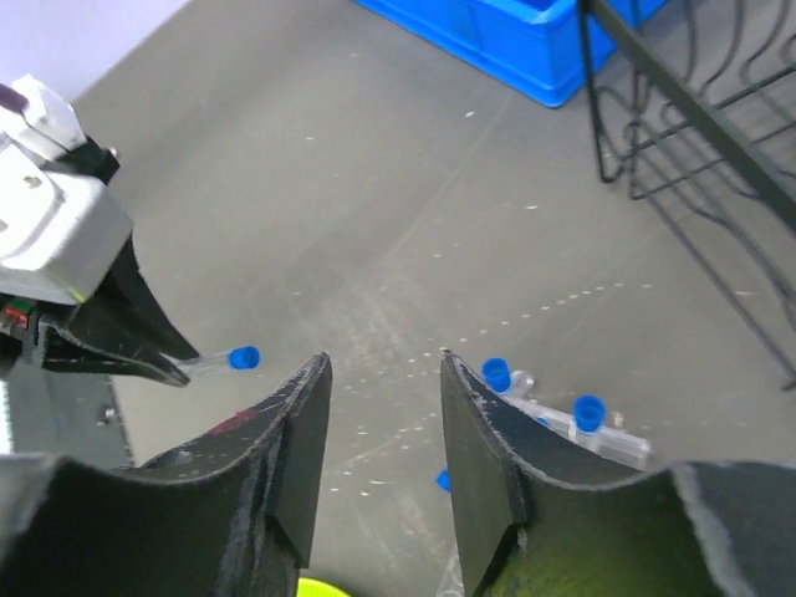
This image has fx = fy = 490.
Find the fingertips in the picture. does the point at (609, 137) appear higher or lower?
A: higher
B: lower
A
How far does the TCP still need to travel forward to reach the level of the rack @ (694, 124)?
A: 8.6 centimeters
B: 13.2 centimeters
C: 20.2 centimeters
A
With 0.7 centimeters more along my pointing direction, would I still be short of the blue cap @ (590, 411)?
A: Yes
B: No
A
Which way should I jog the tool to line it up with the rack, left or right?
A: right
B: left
A
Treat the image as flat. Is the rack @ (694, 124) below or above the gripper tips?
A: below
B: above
B
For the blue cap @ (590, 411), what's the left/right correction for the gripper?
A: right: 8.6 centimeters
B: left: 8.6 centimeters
A
